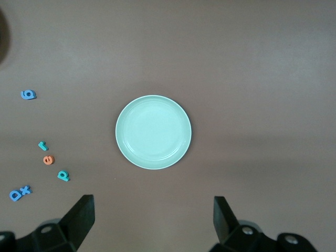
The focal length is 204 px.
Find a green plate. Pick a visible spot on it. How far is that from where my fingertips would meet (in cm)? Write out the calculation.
Where the fingertips would meet: at (155, 200), depth: about 16.4 cm
Green plate: at (153, 131), depth: about 55.1 cm
Ahead = object depth - fingertip depth = 55.1 - 16.4 = 38.7 cm
Right of the fingertips: about -3.2 cm
Down from the fingertips: about -4.7 cm
Straight-line distance = sqrt(ahead^2 + right^2 + down^2) = sqrt(38.7^2 + (-3.2)^2 + (-4.7)^2) = 39.1 cm
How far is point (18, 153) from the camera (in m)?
0.574
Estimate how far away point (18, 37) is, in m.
0.521
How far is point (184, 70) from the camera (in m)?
0.528
